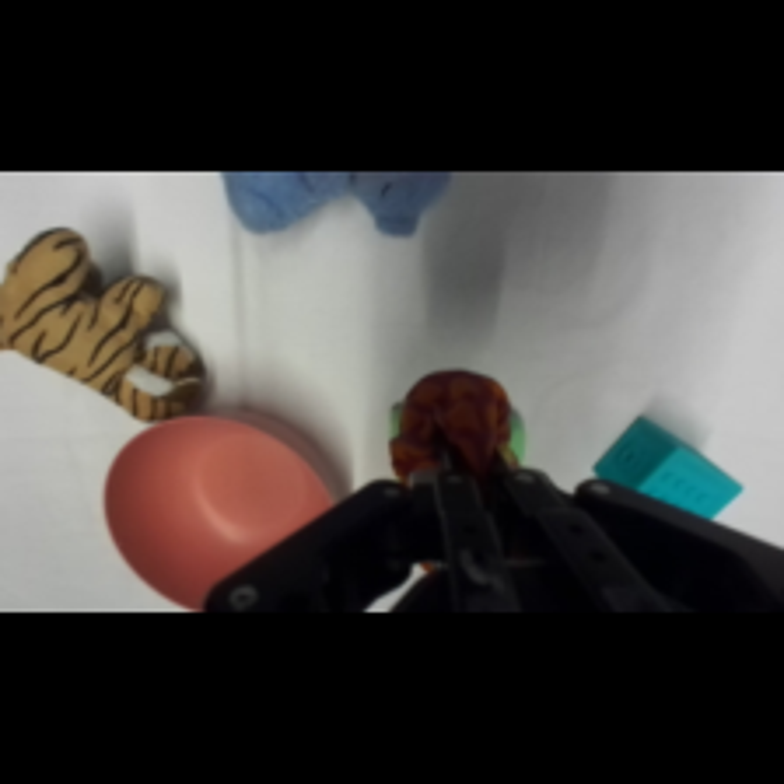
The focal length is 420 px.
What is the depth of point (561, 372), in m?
0.306
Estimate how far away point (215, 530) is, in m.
0.365
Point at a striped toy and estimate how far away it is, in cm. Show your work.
Pixel: (96, 327)
Edge pixels: (79, 380), (133, 274)
Apparent size = √((133 − 79)² + (380 − 274)²) = 119 px
Physical size ≈ 7.6 cm
Depth = focal length × physical size ÷ apparent size = 420 × 7.6 ÷ 119 = 26.8 cm
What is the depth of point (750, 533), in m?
0.333
